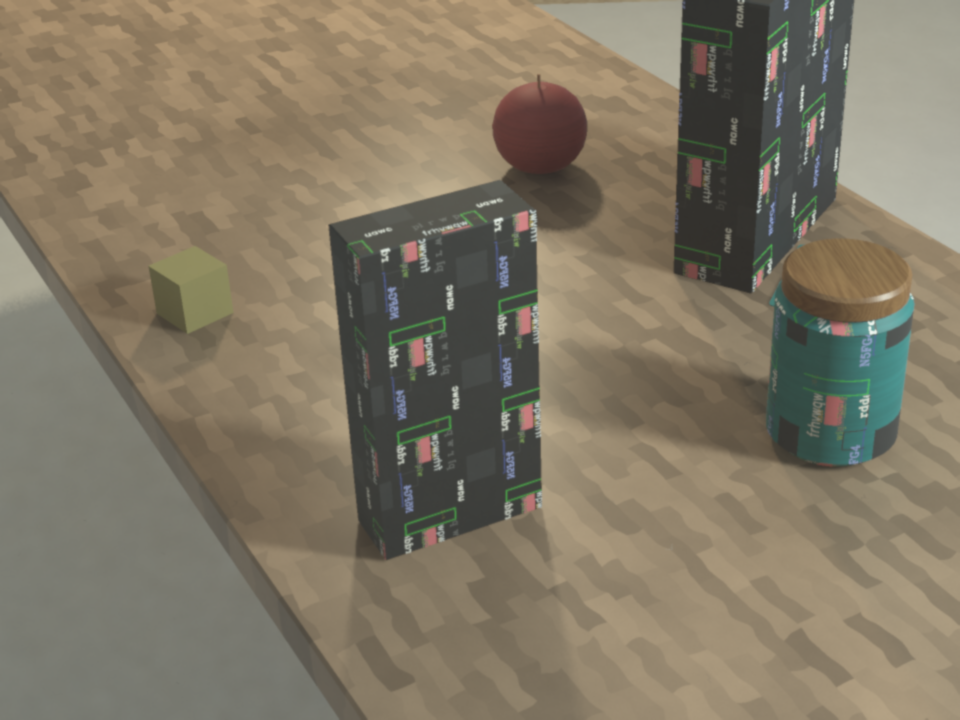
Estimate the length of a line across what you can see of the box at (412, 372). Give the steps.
True size ≈ 10.0 cm
Endpoints: (344, 379), (538, 360)
Size in pixels = √((538 - 344)² + (379 - 360)²) = 195 px
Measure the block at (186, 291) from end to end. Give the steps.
True size ≈ 5.3 cm
Endpoints: (155, 305), (227, 274)
Size in pixels = √((227 - 155)² + (305 - 274)²) = 78 px
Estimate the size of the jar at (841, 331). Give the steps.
True size ≈ 12.6 cm
Endpoints: (829, 465), (850, 239)
Size in pixels = √((850 - 829)² + (465 - 239)²) = 227 px
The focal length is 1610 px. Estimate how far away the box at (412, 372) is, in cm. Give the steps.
Depth = focal length · true size / size in pixels = 1610 · 10.0 / 195 = 82.6 cm
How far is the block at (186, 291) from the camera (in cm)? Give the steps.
Depth = focal length · true size / size in pixels = 1610 · 5.3 / 78 = 109.4 cm
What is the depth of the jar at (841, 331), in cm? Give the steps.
Depth = focal length · true size / size in pixels = 1610 · 12.6 / 227 = 89.4 cm
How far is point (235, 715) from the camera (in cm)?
165.2
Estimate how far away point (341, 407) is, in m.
0.970
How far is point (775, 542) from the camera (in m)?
0.850
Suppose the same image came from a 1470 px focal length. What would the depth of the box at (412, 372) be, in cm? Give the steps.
Depth = focal length · true size / size in pixels = 1470 · 10.0 / 195 = 75.4 cm
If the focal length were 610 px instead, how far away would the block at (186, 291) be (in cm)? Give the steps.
Depth = focal length · true size / size in pixels = 610 · 5.3 / 78 = 41.4 cm
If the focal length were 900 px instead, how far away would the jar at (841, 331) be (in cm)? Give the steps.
Depth = focal length · true size / size in pixels = 900 · 12.6 / 227 = 50.0 cm
